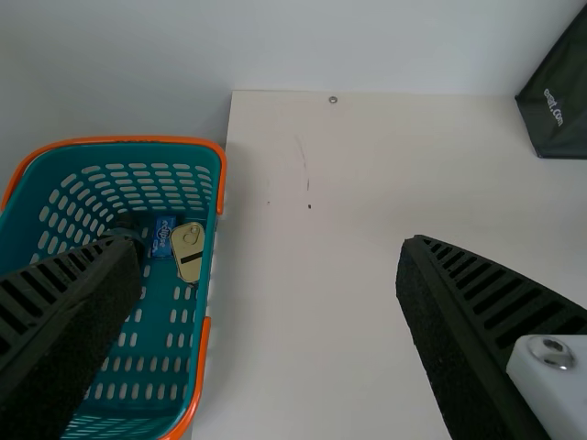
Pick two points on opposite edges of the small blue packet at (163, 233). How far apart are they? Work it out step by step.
Real size ≈ 7.4 cm
Opposite edges: (160, 258), (166, 216)
Apparent size = √((166 − 160)² + (258 − 216)²) = 42 px
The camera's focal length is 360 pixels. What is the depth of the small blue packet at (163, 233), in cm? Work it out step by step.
Distance = focal length × real size / apparent size = 360 × 7.4 / 42 = 63.4 cm
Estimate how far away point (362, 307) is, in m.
0.44
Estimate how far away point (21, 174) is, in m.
0.46
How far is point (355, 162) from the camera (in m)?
0.54
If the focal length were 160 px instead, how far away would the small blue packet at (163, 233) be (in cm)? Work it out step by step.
Distance = focal length × real size / apparent size = 160 × 7.4 / 42 = 28.2 cm
